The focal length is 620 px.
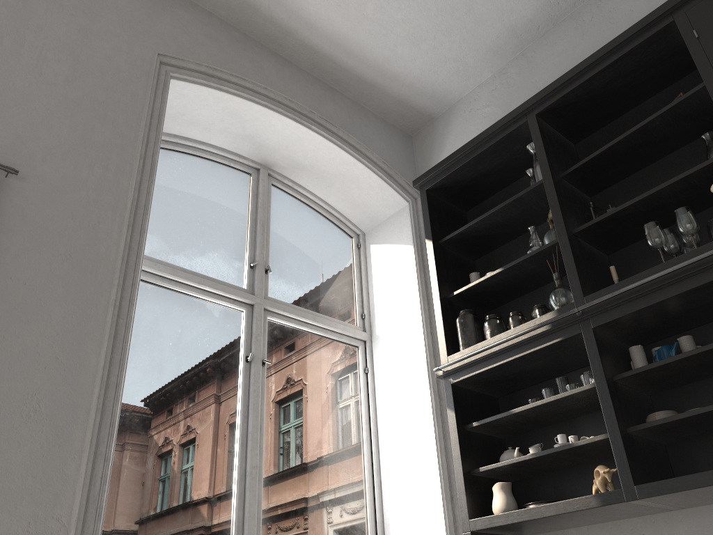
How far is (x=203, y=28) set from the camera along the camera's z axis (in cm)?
362

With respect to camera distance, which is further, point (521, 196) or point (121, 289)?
point (521, 196)

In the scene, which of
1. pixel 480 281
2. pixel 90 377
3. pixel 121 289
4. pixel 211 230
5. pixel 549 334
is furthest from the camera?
pixel 211 230

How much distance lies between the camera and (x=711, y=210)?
2782 millimetres

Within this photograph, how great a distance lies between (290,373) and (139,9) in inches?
86.0

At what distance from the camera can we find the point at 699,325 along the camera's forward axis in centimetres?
267

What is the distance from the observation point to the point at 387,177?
4234mm

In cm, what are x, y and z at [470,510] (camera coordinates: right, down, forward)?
(52, 109, 284)

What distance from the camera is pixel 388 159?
4.37m

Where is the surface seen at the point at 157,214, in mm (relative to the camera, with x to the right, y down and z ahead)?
(-1120, -326, 3480)

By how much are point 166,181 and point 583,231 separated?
232 centimetres

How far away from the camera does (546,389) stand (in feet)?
9.38

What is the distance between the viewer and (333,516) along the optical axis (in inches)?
135

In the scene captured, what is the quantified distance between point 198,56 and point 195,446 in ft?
6.97

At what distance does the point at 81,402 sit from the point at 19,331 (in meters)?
0.34

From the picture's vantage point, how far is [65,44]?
291cm

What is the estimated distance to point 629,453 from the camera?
239 centimetres

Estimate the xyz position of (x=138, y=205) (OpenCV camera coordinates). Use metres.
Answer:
(-0.99, -0.31, 2.79)

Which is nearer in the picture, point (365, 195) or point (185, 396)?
point (185, 396)

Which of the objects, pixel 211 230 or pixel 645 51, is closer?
pixel 645 51

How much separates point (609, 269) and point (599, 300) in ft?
1.81

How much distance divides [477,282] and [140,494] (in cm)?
194

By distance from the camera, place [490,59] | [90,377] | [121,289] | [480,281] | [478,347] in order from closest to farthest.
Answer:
[90,377] → [121,289] → [478,347] → [480,281] → [490,59]
